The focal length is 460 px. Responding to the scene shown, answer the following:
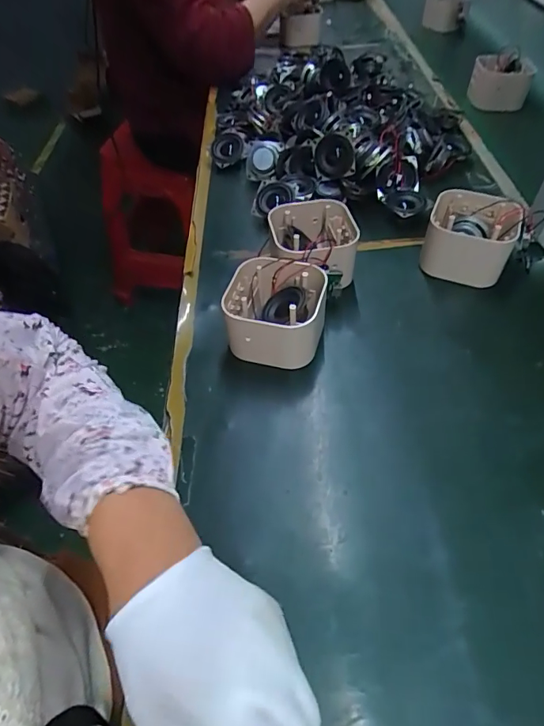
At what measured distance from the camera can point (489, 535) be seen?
331 millimetres

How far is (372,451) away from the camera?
374 millimetres

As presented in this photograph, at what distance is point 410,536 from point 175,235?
1.50m

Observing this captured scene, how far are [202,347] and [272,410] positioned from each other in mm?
107

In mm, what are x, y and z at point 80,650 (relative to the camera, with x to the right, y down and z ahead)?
(-146, 218, 348)

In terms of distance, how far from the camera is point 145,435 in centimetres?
33.1

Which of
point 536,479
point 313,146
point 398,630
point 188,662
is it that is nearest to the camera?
point 188,662

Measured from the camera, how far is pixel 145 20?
76.9cm

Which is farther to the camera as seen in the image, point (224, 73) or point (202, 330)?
point (224, 73)

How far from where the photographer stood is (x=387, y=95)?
0.72 meters

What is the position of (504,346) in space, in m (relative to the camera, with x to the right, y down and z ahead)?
(0.224, -0.016, 0.442)

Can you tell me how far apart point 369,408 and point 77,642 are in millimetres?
296

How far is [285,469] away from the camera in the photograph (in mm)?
372

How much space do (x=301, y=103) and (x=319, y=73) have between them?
120 millimetres

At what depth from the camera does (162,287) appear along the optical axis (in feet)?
4.68

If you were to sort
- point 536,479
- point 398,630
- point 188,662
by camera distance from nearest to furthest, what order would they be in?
point 188,662 < point 398,630 < point 536,479

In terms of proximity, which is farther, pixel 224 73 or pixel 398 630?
pixel 224 73

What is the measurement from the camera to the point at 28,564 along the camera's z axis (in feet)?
1.23

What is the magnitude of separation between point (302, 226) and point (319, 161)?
136 mm

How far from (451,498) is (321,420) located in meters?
0.12

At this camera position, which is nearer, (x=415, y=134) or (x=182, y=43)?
(x=415, y=134)

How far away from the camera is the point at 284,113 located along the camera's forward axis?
0.68m

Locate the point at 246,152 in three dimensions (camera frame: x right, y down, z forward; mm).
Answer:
(-37, -307, 669)
